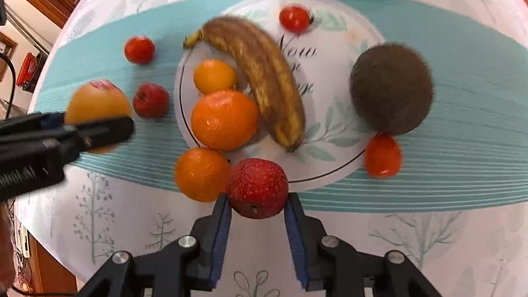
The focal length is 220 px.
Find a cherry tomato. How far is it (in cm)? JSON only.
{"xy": [294, 18], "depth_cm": 17.1}
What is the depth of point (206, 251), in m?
0.075
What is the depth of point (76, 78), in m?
0.256
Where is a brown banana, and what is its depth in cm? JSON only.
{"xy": [257, 75], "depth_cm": 15.2}
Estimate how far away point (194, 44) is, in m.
0.207
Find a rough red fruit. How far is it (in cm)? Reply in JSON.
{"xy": [258, 187], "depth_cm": 10.6}
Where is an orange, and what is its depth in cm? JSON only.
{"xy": [202, 174], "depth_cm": 13.8}
